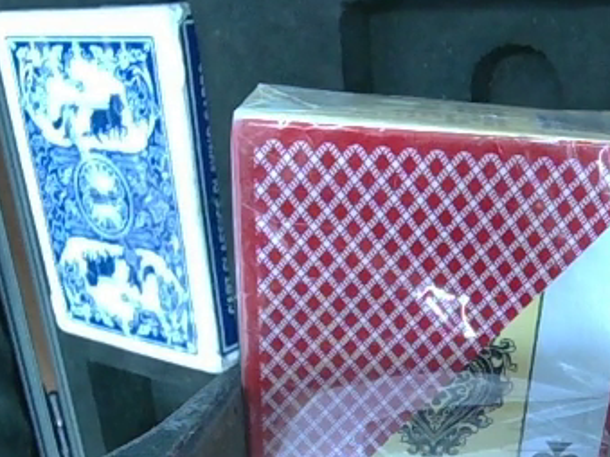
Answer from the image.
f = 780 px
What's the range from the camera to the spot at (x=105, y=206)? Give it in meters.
0.214 m from the camera.

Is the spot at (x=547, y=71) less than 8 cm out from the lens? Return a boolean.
false

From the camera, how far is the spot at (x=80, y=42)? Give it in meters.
The camera is 0.202 m from the spot at (x=80, y=42).

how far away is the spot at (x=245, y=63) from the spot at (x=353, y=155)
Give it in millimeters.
Just about 74 mm.

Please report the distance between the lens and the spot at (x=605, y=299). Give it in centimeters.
Roughly 11.6 cm from the viewpoint.

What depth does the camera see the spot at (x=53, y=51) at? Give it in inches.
Maybe 8.2 in.

